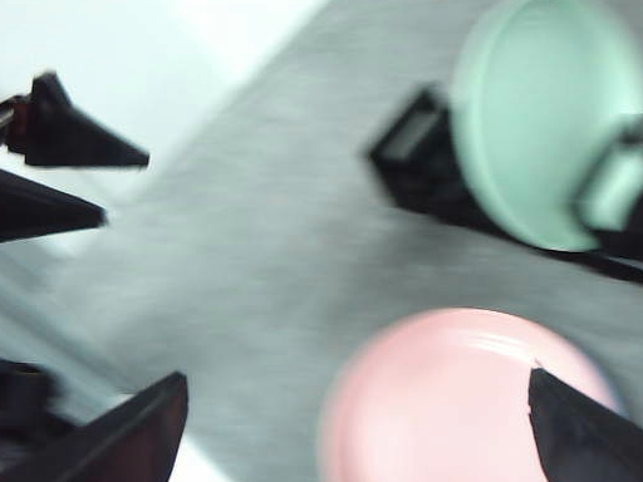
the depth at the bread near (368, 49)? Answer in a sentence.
This photo doesn't show any bread.
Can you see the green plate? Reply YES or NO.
YES
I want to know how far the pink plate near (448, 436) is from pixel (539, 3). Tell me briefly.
roughly 13.1 inches
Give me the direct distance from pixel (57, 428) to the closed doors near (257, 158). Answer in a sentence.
I'd need a view that shows the closed doors, and this one doesn't.
